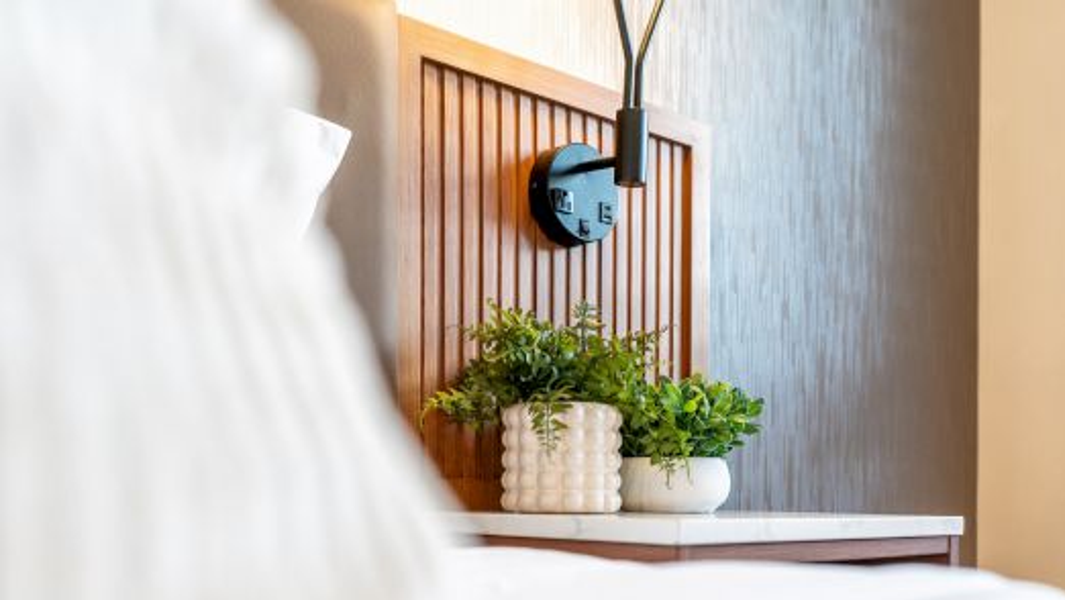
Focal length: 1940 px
Determine the physical width of the white ribbed ceramic pot seen at x=564, y=464. Use metres. 0.13 metres.
Real size comparison: the leafy green foliage seen at x=543, y=370 versus the white marble tabletop seen at x=704, y=525. Which is bigger? The white marble tabletop.
How far back from the lens is the leafy green foliage seen at x=543, y=370? Use metres. 2.18 metres.
which of the white marble tabletop seen at x=704, y=525 and the wooden headboard frame seen at x=502, y=239 does the camera see from farther away The wooden headboard frame.
What is the depth value of the white ribbed ceramic pot seen at x=564, y=464? Use metres. 2.11 metres.
